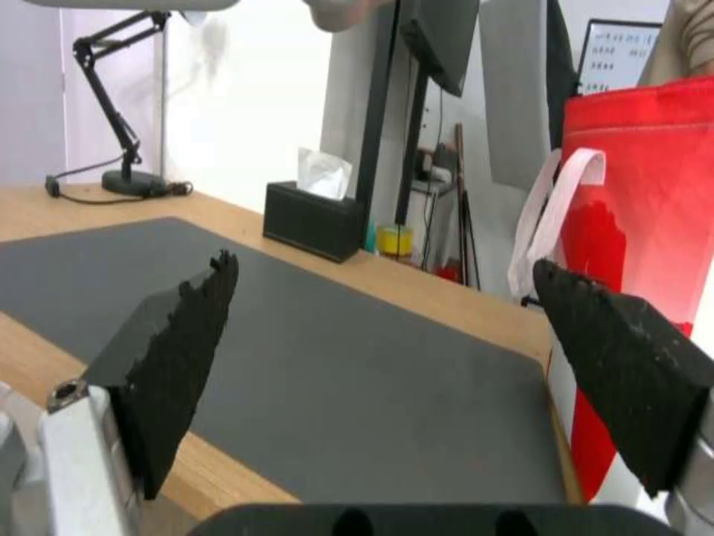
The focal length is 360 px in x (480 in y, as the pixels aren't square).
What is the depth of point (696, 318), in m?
0.254
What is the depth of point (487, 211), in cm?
300.7
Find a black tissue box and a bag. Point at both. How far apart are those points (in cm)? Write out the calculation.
Black tissue box: pixel (320, 225), depth ≈ 79.4 cm
Bag: pixel (636, 231), depth ≈ 28.9 cm
Difference in the image plane ≈ 30.9 cm
Depth difference = 79.4 − 28.9 = 50.5 cm
Total distance = √(difference in the image plane² + depth difference²) = √(30.9² + 50.5²) = 59.2 cm
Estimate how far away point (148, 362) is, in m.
0.080
